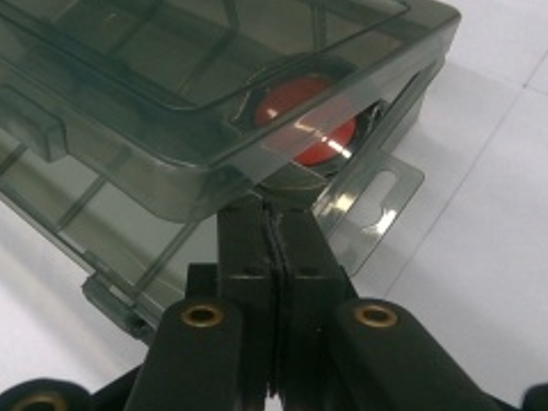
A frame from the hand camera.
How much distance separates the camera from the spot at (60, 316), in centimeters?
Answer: 18.6 cm
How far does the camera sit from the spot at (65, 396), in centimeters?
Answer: 5.7 cm
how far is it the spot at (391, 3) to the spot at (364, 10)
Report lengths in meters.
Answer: 0.009 m
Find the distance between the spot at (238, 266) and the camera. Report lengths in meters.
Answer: 0.083 m
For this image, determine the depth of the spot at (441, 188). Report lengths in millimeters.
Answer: 193 mm
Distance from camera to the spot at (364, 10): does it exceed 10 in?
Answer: No
